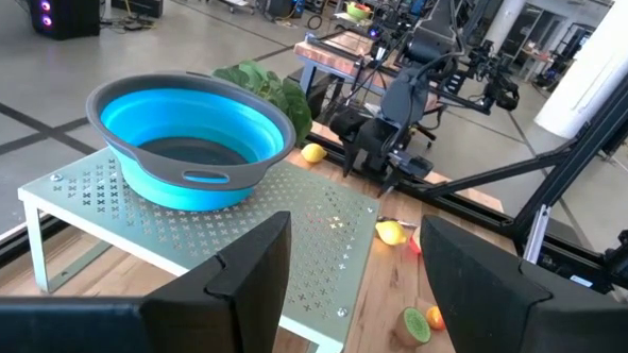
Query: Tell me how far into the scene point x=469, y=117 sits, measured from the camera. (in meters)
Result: 4.153 meters.
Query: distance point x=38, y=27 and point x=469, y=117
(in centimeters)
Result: About 438.0 centimeters, straight-line.
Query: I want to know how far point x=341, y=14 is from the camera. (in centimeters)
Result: It's roughly 208.2 centimeters from the lens.
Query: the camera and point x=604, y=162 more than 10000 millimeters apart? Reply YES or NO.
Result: NO
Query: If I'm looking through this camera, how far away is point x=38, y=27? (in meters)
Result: It's 2.835 meters away.
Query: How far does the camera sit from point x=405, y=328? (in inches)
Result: It's 18.0 inches away.
